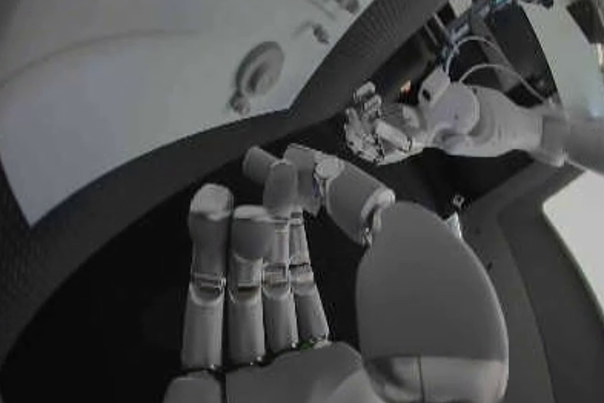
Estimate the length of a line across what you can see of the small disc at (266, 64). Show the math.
Physical span ≈ 6.0 cm
Edge pixels: (239, 92), (282, 49)
Span in pixels = √((282 - 239)² + (92 - 49)²) = 61 px
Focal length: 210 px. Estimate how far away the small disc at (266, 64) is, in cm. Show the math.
Distance = focal length × physical span / span in pixels = 210 × 6.0 / 61 = 20.7 cm
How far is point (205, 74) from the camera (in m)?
0.148
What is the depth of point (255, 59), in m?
0.177
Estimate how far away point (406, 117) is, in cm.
33.7
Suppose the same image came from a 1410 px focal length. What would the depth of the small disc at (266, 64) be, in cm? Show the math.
Distance = focal length × physical span / span in pixels = 1410 × 6.0 / 61 = 138.7 cm
